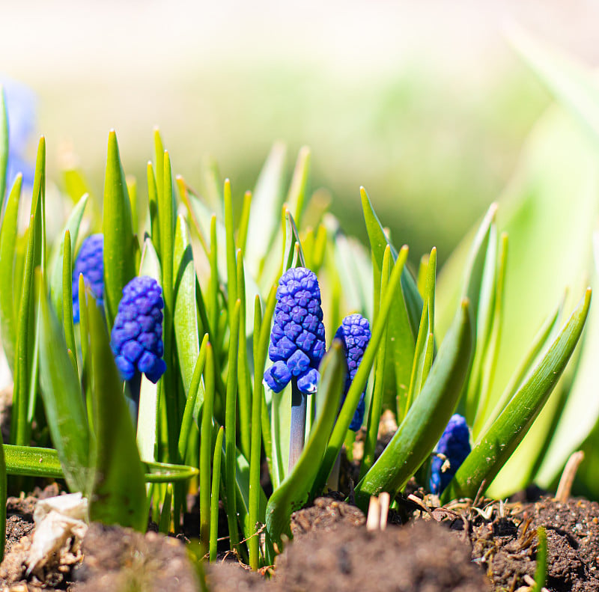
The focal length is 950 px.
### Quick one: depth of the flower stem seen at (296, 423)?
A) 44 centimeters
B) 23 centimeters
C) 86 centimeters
B)

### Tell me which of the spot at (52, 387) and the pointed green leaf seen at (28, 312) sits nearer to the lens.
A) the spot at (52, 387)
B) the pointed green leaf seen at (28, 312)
A)

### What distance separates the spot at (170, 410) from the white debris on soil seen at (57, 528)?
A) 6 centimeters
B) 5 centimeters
B)

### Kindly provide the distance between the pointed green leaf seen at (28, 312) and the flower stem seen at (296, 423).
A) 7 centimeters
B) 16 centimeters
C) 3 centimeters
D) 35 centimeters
A)

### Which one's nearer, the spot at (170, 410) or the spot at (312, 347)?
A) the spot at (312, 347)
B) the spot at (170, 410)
A)

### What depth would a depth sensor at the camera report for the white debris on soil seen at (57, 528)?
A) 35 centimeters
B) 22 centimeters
B)

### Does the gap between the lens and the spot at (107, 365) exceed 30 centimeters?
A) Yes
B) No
B)

